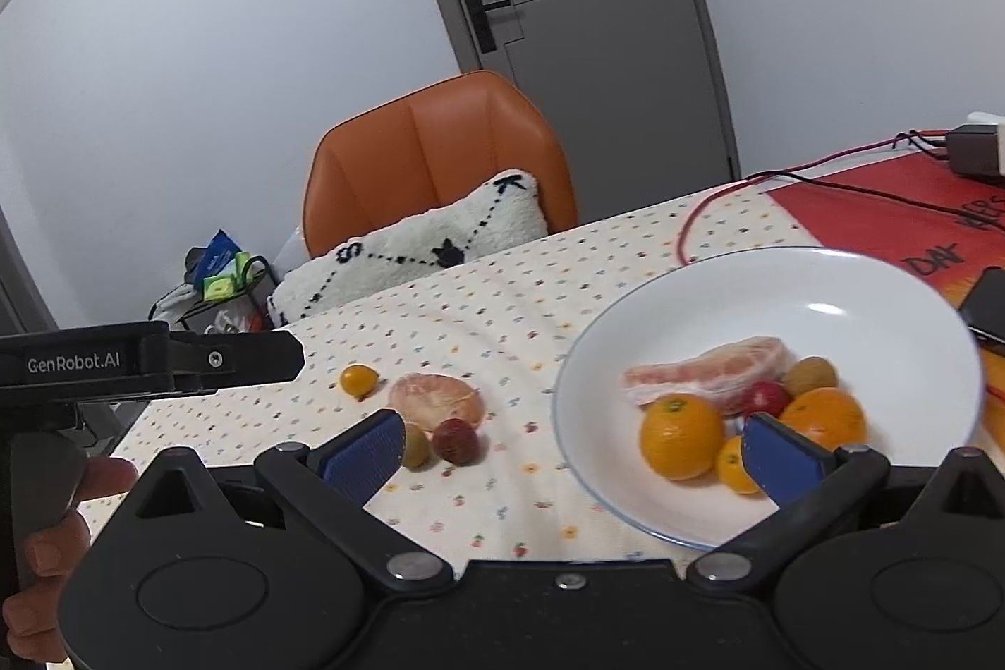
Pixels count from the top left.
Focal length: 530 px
Suppose a fan blew on the white plate near [902, 350] from the side that faces away from the centre of the picture. Which way would it get pushed, left or right?
left
If an object sitting exactly at the photo's centre swapped places with the white plate near [902, 350], which way would that object move, right or left?
right
